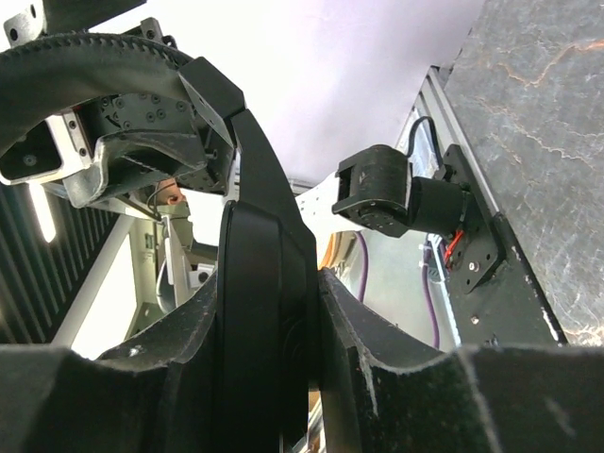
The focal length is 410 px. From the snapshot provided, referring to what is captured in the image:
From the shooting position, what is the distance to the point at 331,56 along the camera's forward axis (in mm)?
679

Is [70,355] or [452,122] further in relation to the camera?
[452,122]

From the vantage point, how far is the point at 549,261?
0.34m

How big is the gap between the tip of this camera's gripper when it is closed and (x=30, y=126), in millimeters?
119

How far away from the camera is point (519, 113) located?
420 millimetres

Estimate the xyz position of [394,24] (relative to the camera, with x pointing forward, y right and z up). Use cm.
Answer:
(64.5, 14.5, 31.7)

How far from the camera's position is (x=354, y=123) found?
30.07 inches

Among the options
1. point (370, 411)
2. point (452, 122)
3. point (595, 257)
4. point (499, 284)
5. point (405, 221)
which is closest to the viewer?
point (370, 411)

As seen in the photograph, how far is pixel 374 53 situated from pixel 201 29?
284 millimetres

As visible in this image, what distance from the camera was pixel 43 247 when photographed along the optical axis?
375.2 centimetres

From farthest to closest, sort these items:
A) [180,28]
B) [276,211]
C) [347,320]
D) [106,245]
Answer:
[106,245] → [180,28] → [276,211] → [347,320]

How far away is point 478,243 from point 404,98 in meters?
0.39

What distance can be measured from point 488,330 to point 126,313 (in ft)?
17.18

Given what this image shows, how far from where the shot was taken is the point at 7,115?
152 millimetres

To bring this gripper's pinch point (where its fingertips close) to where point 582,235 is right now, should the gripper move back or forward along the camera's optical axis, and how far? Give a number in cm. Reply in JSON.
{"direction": "forward", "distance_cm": 16.4}

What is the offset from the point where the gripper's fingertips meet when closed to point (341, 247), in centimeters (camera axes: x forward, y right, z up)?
(82.2, 10.1, -3.3)

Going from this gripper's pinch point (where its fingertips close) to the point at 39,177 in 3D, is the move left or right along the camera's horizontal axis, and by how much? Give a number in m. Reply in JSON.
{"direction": "left", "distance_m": 0.180}

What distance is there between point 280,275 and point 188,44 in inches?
26.28

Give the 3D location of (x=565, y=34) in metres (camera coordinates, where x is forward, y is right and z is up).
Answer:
(0.373, 0.234, 0.171)

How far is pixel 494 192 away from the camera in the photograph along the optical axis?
0.44 metres

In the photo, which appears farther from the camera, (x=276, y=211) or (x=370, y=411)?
(x=276, y=211)

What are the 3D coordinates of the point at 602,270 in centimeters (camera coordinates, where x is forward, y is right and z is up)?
(29.1, 20.7, -3.0)

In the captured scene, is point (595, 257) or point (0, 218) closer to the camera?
point (595, 257)

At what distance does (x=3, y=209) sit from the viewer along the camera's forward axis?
10.208 ft

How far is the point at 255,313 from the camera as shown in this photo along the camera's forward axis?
9.9 cm

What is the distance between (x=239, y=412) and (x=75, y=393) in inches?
2.23

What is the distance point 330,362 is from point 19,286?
13.147ft
